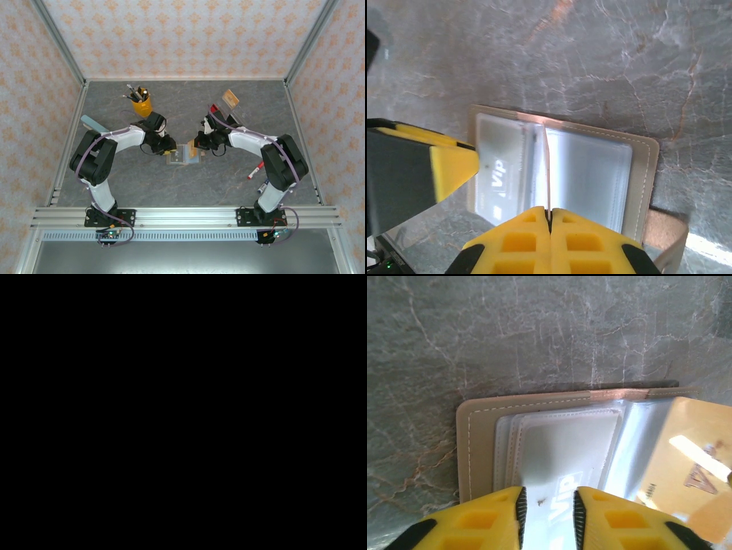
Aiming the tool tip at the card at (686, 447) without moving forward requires 7.3 cm right and 0.4 cm up.
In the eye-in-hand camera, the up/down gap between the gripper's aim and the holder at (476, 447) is 2.5 cm up.
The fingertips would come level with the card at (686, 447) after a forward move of 3.1 cm.
